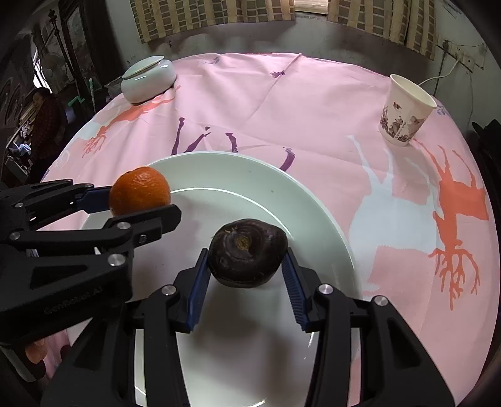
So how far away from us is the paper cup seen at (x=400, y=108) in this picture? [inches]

Somewhere near 6.1 in.

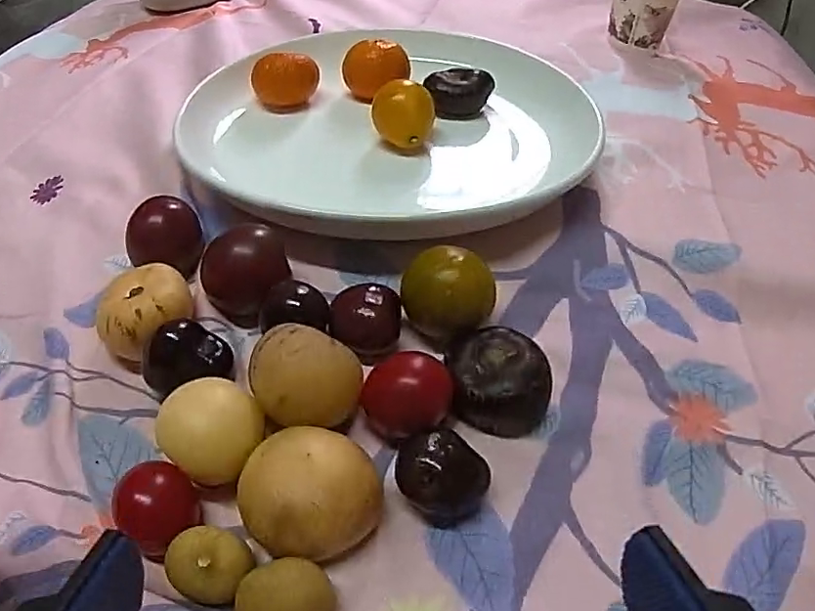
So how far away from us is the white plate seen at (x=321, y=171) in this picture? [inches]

Somewhere near 13.0 in.

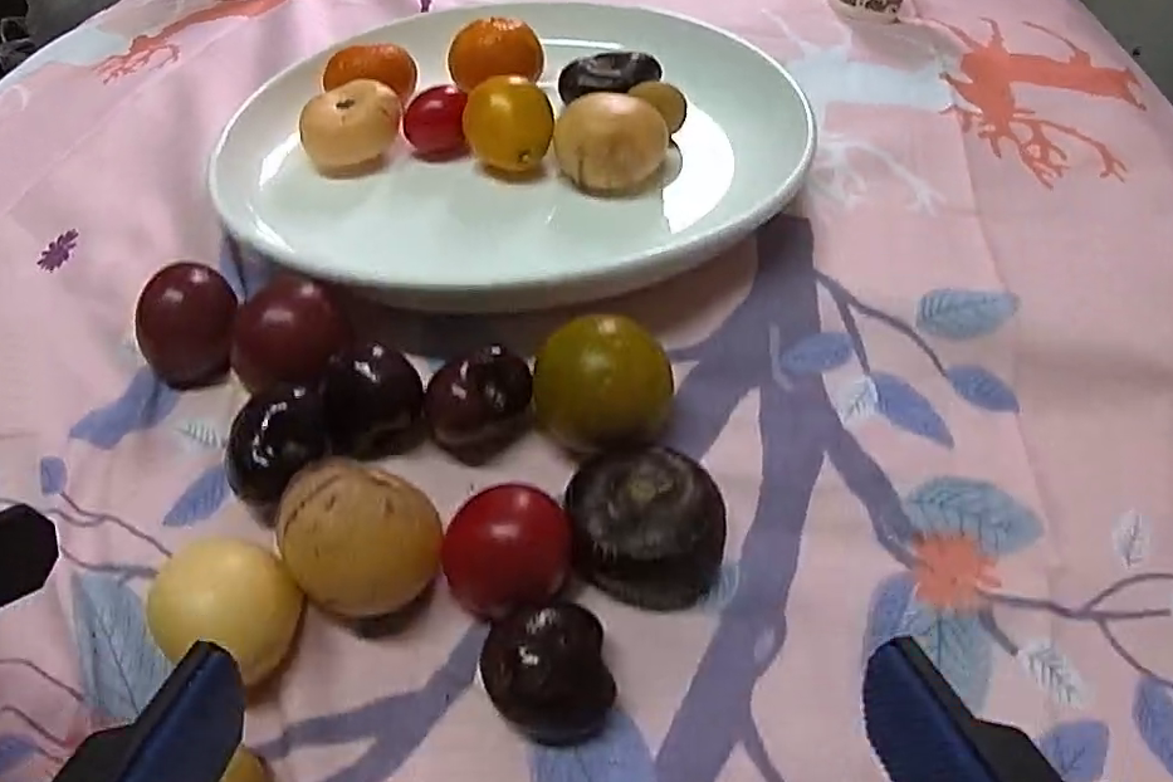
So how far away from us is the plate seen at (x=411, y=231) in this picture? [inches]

Somewhere near 11.5 in.

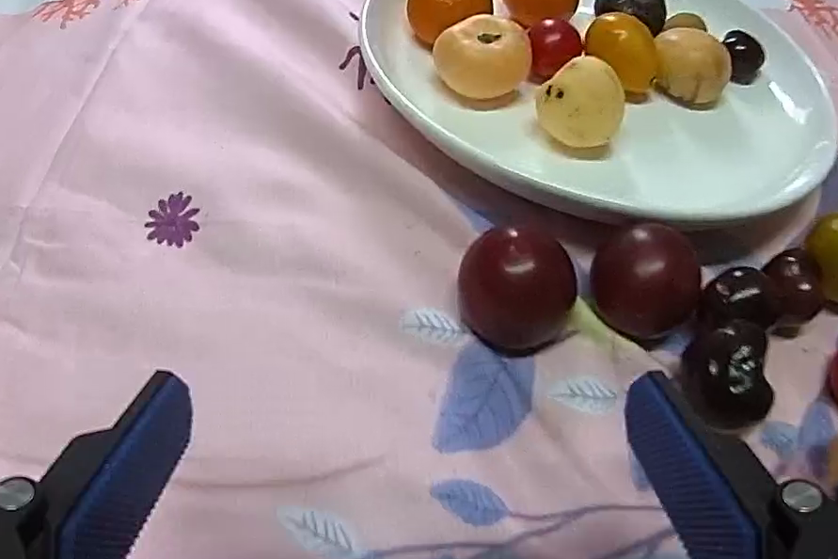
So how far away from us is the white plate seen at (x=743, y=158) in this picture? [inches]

Somewhere near 9.9 in.

